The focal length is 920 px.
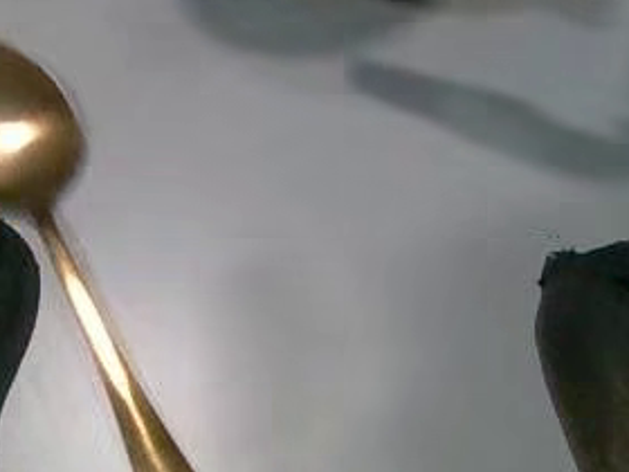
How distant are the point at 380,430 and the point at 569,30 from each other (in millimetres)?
148

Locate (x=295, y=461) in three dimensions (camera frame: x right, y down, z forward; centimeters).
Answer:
(-0.5, 5.0, 20.6)

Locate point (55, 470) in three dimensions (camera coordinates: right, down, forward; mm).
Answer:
(-59, 54, 205)

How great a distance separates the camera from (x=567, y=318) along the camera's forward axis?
99mm

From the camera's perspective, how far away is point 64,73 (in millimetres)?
288

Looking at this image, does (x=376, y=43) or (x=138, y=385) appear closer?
(x=138, y=385)

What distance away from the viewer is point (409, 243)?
24.2cm

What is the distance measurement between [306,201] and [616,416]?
16.8 cm

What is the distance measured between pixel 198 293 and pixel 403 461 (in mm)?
66

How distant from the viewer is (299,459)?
0.207 meters

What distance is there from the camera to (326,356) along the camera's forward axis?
0.223m

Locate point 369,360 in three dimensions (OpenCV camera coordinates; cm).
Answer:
(1.2, 3.0, 22.2)

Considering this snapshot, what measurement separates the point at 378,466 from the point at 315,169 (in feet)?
0.291

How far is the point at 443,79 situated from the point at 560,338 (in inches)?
7.41

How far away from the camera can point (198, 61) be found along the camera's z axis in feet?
0.945

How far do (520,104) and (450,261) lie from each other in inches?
2.41

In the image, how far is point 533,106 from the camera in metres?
0.272

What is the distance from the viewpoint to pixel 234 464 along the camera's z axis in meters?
0.206

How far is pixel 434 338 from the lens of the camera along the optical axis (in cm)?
22.5
